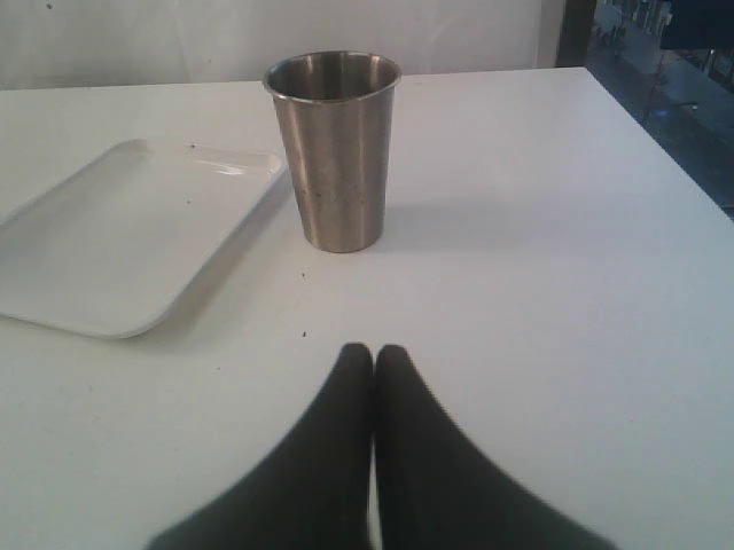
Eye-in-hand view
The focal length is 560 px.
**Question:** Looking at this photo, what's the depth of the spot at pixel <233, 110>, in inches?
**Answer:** 25.6 inches

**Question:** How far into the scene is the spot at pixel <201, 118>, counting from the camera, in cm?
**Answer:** 63.0 centimeters

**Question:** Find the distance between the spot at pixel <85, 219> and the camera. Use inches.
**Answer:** 18.2 inches

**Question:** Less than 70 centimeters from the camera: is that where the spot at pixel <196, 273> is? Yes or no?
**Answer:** Yes

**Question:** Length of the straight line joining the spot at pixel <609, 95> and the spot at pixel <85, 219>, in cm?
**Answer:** 55.7 centimeters

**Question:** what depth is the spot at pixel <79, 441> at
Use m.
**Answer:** 0.290 meters

